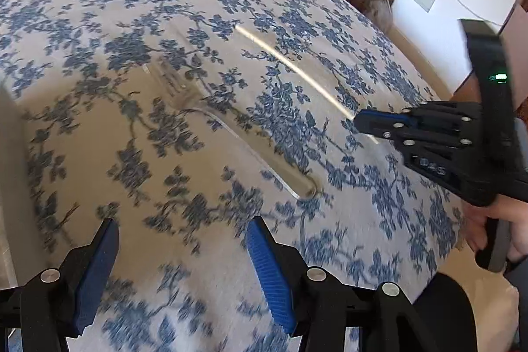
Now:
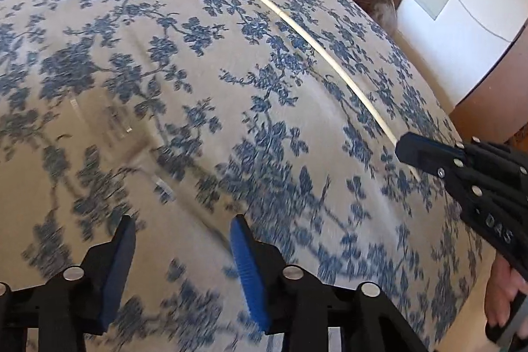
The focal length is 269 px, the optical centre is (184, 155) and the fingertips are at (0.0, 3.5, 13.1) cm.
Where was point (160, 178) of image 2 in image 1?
[212, 114]
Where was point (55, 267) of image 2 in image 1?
[136, 178]
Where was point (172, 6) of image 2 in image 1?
[199, 6]
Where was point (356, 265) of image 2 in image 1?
[357, 178]
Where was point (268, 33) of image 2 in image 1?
[273, 24]
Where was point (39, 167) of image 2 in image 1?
[118, 113]
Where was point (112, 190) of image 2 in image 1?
[177, 124]
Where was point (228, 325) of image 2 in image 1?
[269, 213]
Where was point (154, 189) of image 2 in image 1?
[207, 122]
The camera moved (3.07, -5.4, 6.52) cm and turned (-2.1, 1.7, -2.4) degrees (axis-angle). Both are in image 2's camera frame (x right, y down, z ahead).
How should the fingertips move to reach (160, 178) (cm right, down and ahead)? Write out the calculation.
Same point in image 1: (212, 114)
Lens distortion: small
With the camera's turn undone = (212, 114) rotated by (2.1, -1.7, 2.4) degrees = (206, 105)
Shift in y = 105 − 178 = -73 px
Pixels from centre = 105 − 155 = -50 px
Depth = (focal length × move down − pixels from centre × move ahead) ÷ shift = (269 × (-5.4) − (-50) × 6.52) ÷ (-73) = (-1452.6 − (-326)) ÷ (-73) = -1126.6 ÷ (-73) = 15.4 cm
Right of the camera = (x − centre x) × depth ÷ focal length = (160 − 184) × 15.4 ÷ 269 = -1.4 cm
Down from the camera = (y − centre y) × depth ÷ focal length = (178 − 155) × 15.4 ÷ 269 = 1.3 cm
From the fingertips = (right, down, depth) − fingertips = (-1.4, 1.3, 15.4) − (0.0, 3.5, 13.1) = (-1.4, -2.2, 2.3) cm
Between the fingers? no
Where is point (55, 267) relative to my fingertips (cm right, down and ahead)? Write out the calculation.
Same point in image 1: (136, 178)
Lens distortion: too large to triangulate
Depth by eye ≈ 12.8 cm
Right of the camera ≈ -7.1 cm
Down from the camera ≈ 6.2 cm
From the fingertips = (right, down, depth) − fingertips = (-7.1, 6.2, 12.8) − (0.0, 3.5, 13.1) = (-7.1, 2.7, -0.3) cm
Between the fingers? no
